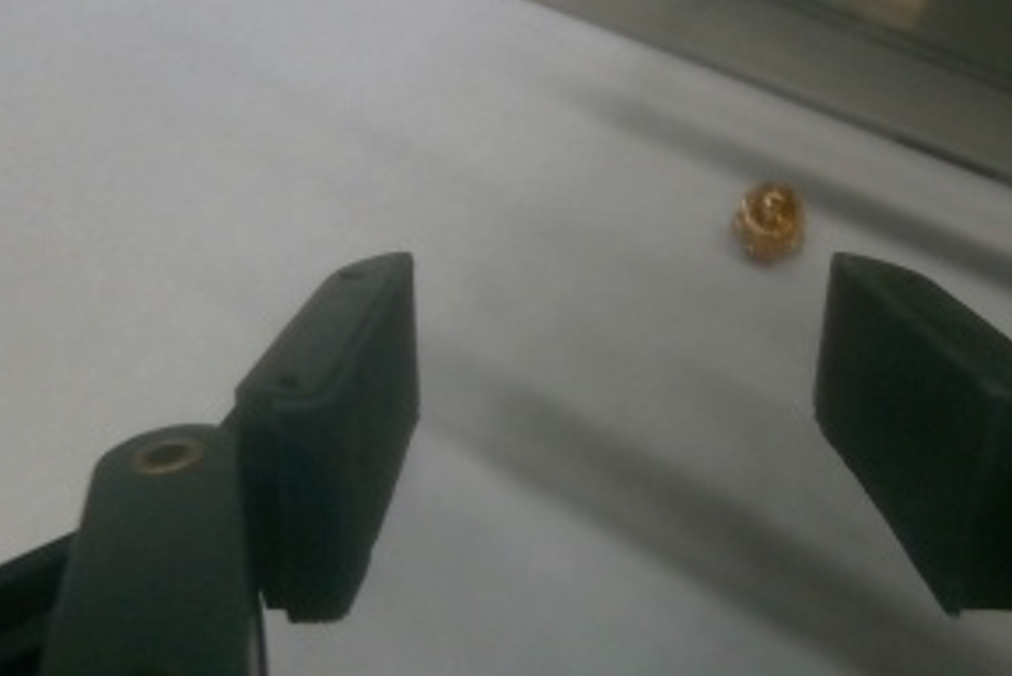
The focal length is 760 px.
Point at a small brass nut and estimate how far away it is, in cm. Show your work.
Position in the image: (768, 218)
Endpoints: (768, 183), (768, 264)
Size in pixels = 264 − 183 = 81 px
Real size ≈ 1.5 cm
Depth = focal length × real size / size in pixels = 760 × 1.5 / 81 = 14.1 cm
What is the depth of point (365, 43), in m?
0.172
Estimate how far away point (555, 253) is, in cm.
14.2
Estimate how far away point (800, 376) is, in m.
0.128
